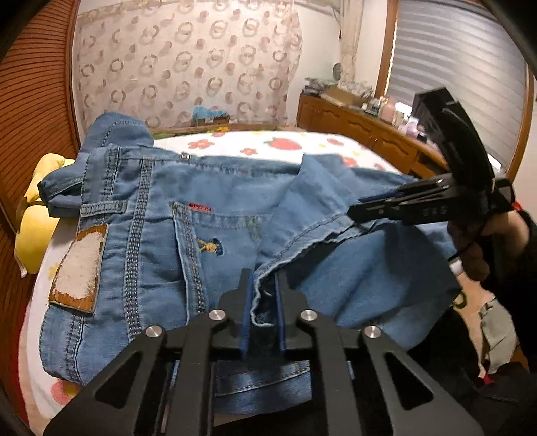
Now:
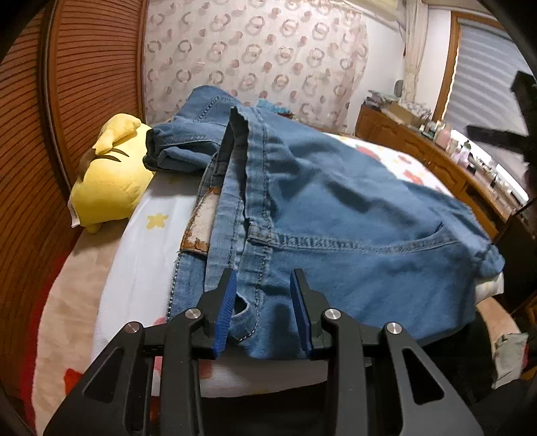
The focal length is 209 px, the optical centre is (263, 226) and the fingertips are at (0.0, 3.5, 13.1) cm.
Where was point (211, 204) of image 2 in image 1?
[71, 254]
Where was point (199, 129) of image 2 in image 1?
[79, 169]
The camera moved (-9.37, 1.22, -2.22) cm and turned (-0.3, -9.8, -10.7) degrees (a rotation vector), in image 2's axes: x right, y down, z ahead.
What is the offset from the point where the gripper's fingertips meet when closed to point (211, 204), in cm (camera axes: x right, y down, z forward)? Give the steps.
In image 1: (71, 254)
Lens distortion: too large to triangulate
Estimated depth ~ 15.9 cm
Right of the camera = (x - centre x) * depth / focal length = (211 - 263) * 15.9 / 209 = -4.0 cm
Down from the camera = (y - centre y) * depth / focal length = (204 - 226) * 15.9 / 209 = -1.7 cm
From the fingertips = (right, down, depth) - fingertips = (-4.0, -1.7, 15.9) - (0.0, 3.5, 13.1) = (-4.0, -5.2, 2.8) cm
Is that point where the fingertips would close? no
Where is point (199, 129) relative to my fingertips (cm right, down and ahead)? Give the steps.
In image 1: (79, 169)
Lens distortion: too large to triangulate
Estimated depth ~ 22.4 cm
Right of the camera ~ -7.6 cm
Down from the camera ~ -11.6 cm
From the fingertips = (right, down, depth) - fingertips = (-7.6, -11.6, 22.4) - (0.0, 3.5, 13.1) = (-7.6, -15.1, 9.3) cm
Is that point where the fingertips would close? no
